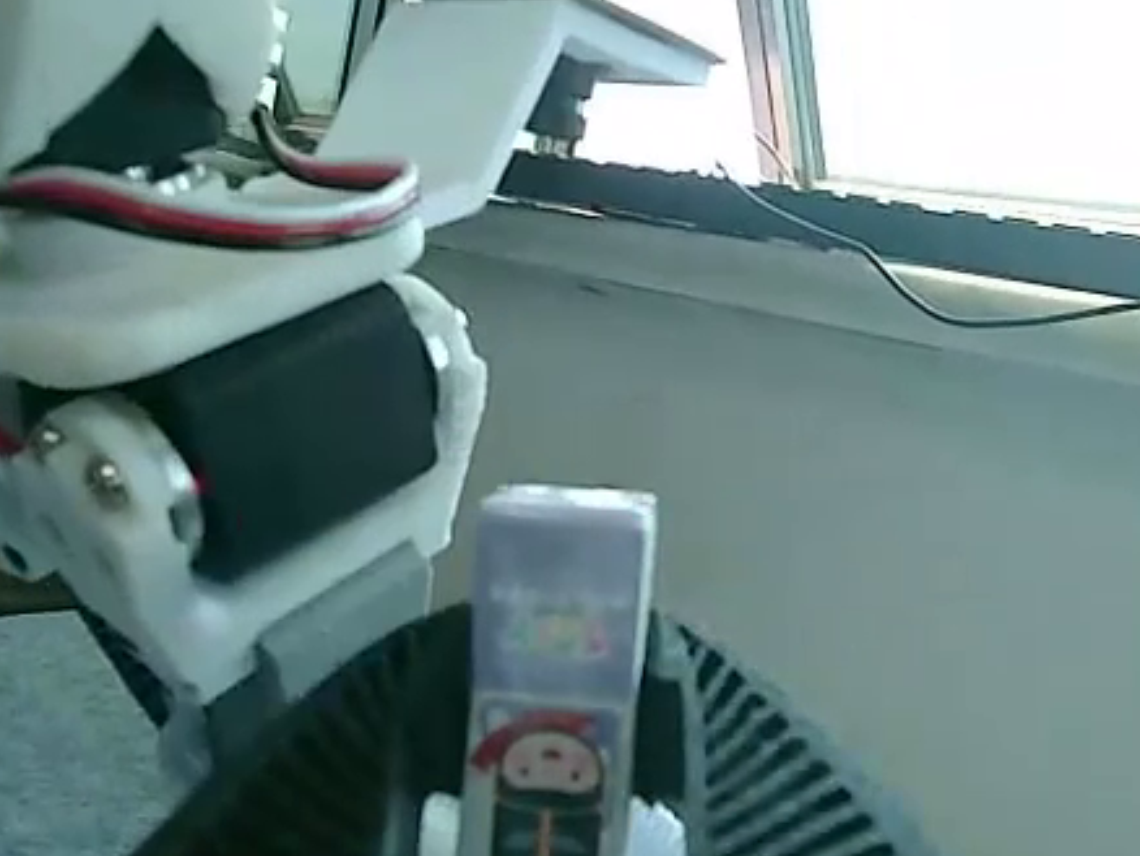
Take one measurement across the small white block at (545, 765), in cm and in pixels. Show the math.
Actual size: about 1.6 cm
Edges: (467, 760), (631, 771)
Apparent size = sqrt((631 - 467)^2 + (771 - 760)^2) = 164 px
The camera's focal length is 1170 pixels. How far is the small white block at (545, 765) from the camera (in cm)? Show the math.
Distance = focal length * actual size / apparent size = 1170 * 1.6 / 164 = 11.4 cm
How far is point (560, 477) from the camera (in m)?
0.637
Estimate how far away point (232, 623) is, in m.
0.137
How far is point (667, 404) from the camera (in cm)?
58.8
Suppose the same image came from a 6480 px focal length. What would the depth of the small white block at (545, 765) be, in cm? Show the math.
Distance = focal length * actual size / apparent size = 6480 * 1.6 / 164 = 63.2 cm
